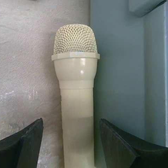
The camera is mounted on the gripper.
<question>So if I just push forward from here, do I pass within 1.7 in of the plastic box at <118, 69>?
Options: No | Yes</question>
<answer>No</answer>
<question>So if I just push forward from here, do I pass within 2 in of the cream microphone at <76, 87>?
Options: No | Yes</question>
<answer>Yes</answer>
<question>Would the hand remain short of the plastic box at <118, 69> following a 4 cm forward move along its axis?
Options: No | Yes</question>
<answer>No</answer>
